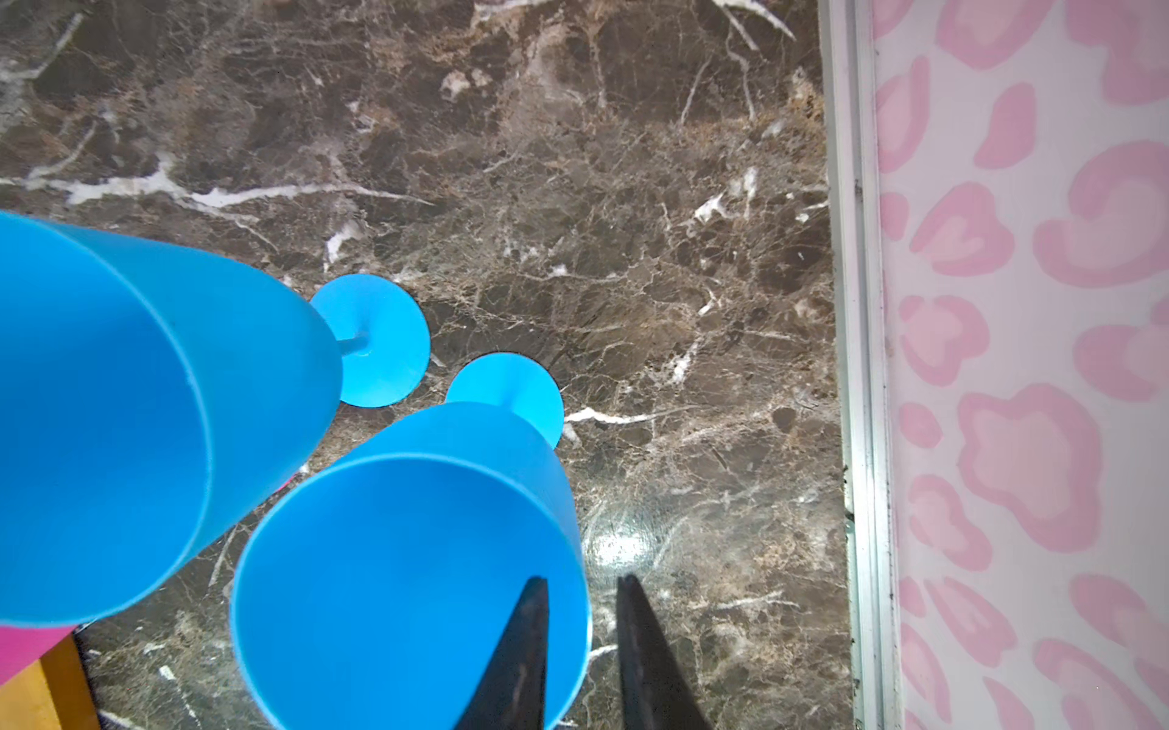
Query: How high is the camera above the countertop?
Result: about 10.0 inches
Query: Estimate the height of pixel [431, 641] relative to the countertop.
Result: about 5.2 inches
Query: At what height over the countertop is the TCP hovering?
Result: about 6.6 inches
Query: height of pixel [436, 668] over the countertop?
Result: about 5.5 inches
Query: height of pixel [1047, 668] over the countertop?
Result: about 2.2 inches
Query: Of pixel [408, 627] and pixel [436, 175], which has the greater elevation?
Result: pixel [408, 627]
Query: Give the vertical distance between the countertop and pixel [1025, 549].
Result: about 1.7 inches
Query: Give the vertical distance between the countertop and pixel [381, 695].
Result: about 6.0 inches
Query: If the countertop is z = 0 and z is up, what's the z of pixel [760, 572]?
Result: about 0.0 inches
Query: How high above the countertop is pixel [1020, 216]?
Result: about 1.5 inches
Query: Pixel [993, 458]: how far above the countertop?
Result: about 0.9 inches
